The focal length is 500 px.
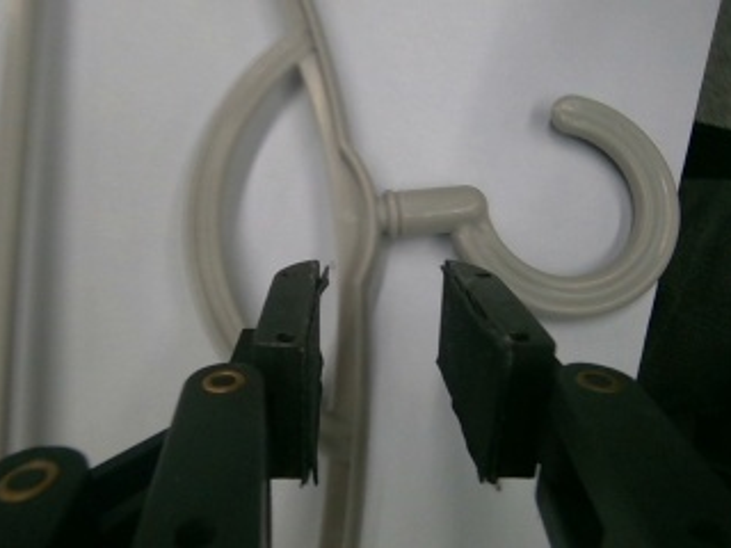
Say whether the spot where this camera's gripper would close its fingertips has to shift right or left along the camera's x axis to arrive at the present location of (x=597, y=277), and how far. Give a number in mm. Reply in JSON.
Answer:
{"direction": "right", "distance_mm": 59}

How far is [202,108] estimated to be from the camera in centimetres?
14.5

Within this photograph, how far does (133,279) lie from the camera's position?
133mm

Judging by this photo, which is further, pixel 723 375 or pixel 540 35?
pixel 723 375

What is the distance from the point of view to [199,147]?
142 millimetres

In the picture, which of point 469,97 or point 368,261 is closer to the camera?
point 368,261

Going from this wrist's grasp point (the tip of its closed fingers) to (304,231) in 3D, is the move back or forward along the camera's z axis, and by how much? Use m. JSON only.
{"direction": "forward", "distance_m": 0.024}

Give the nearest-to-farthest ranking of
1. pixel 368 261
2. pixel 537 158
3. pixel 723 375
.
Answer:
1. pixel 368 261
2. pixel 537 158
3. pixel 723 375

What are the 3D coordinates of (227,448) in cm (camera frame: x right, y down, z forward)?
(-1.6, 2.0, 5.6)

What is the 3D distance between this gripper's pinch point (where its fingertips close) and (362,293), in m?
0.007

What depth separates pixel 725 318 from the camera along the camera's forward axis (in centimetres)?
22.8

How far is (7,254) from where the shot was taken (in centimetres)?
13.4

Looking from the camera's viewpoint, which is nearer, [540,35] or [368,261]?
[368,261]

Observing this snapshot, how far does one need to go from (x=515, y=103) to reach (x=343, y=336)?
0.285 feet

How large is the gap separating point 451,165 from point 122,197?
95 millimetres

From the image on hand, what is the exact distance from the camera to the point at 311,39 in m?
0.148

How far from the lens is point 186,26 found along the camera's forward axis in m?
0.151

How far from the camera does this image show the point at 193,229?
0.441 feet

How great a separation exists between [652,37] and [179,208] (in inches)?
5.89

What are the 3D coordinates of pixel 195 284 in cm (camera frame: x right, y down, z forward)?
(-4.6, 0.3, 13.0)

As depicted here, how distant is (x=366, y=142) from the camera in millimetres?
144

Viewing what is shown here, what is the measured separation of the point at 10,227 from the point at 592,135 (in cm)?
16.9

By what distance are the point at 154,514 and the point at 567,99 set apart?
14.5 centimetres

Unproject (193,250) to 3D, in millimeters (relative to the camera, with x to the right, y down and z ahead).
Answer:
(-47, -7, 133)

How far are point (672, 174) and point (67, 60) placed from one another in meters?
0.183

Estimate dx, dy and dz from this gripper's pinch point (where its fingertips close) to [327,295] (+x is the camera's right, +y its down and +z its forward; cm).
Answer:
(-1.2, -0.1, 0.8)

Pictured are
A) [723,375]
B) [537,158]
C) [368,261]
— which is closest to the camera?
[368,261]
